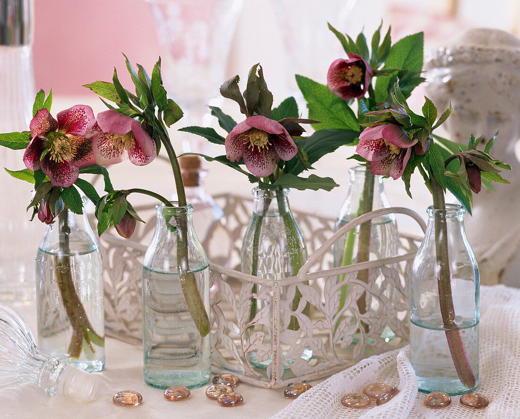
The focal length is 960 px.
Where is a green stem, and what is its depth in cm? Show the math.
Position in the image: (447, 291)
Edge pixels: (431, 176), (466, 386)
Size in the image = √((466 − 431)² + (386 − 176)²) = 213 px
Physical size ≈ 17.7 cm
Depth = focal length × physical size ÷ size in the image = 960 × 17.7 ÷ 213 = 79.8 cm
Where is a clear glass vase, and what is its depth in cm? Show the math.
Position in the image: (446, 306)
Edge pixels: (446, 205), (447, 392)
Size in the image = √((447 − 446)² + (392 − 205)²) = 187 px
Physical size ≈ 15.7 cm
Depth = focal length × physical size ÷ size in the image = 960 × 15.7 ÷ 187 = 80.6 cm
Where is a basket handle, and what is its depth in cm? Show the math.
Position in the image: (352, 226)
Edge pixels: (298, 272), (409, 208)
Size in the image = √((409 − 298)² + (272 − 208)²) = 128 px
Physical size ≈ 10.9 cm
Depth = focal length × physical size ÷ size in the image = 960 × 10.9 ÷ 128 = 81.8 cm
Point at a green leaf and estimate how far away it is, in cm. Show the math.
Position in the image: (320, 146)
Edge pixels: (283, 168), (356, 130)
Size in the image = √((356 − 283)² + (168 − 130)²) = 82 px
Physical size ≈ 7.3 cm
Depth = focal length × physical size ÷ size in the image = 960 × 7.3 ÷ 82 = 85.5 cm
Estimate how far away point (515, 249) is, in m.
1.03
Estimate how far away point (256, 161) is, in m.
0.77
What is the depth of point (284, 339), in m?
0.82
